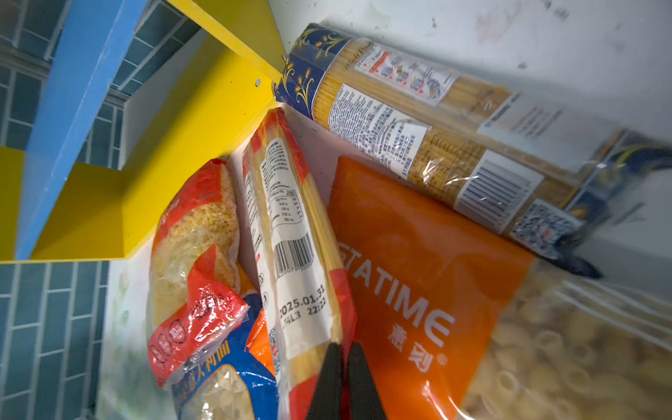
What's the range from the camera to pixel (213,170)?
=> Roughly 0.293 metres.
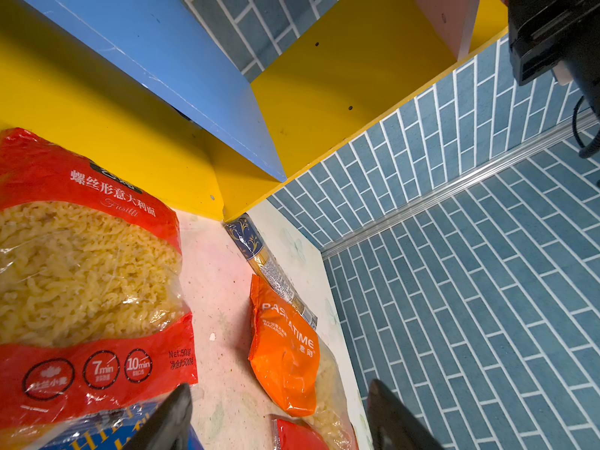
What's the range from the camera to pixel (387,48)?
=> Roughly 0.384 metres.
